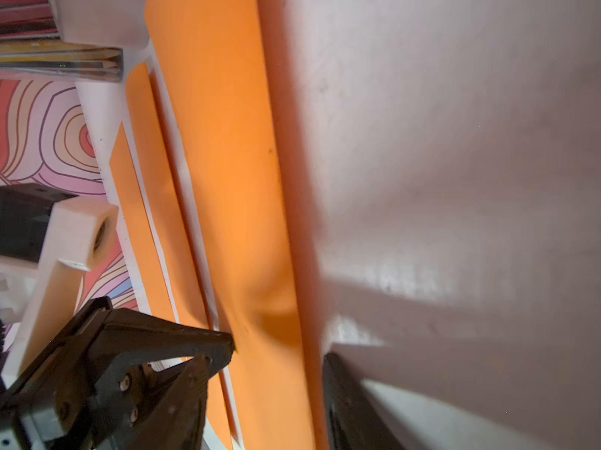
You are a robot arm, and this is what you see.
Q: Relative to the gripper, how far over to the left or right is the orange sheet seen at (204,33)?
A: Just about 0.024 m left.
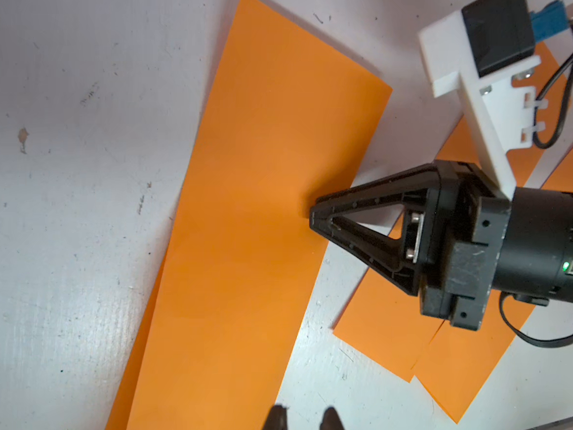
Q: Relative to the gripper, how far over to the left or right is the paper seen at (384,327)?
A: Just about 0.072 m right.
